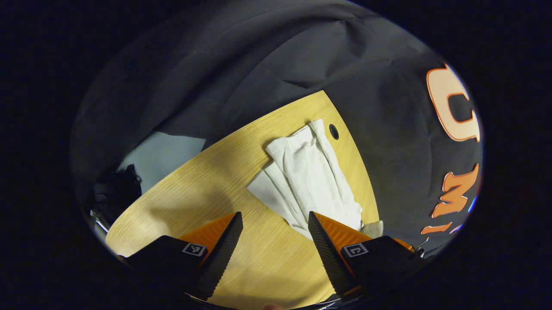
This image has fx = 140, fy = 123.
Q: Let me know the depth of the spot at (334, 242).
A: About 0.076 m from the camera.
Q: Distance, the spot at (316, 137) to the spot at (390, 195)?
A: 0.630 m
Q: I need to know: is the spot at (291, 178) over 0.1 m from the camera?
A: Yes
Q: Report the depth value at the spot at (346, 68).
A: That's 0.319 m.
